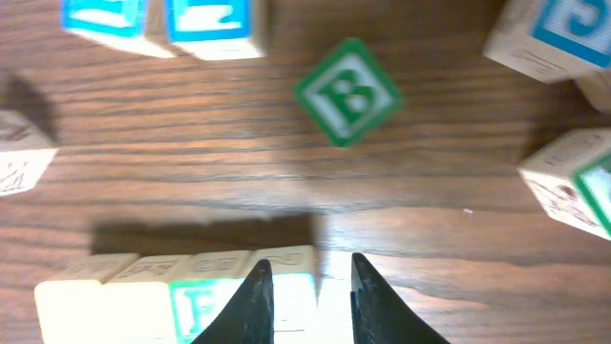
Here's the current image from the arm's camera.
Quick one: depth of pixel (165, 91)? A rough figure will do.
approximately 0.15m

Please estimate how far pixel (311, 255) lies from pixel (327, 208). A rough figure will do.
approximately 0.02m

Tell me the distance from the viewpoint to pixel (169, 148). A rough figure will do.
approximately 0.15m

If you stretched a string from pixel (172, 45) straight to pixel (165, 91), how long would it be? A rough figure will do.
approximately 0.02m

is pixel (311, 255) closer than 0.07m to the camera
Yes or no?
no

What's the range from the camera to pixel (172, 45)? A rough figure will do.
approximately 0.14m

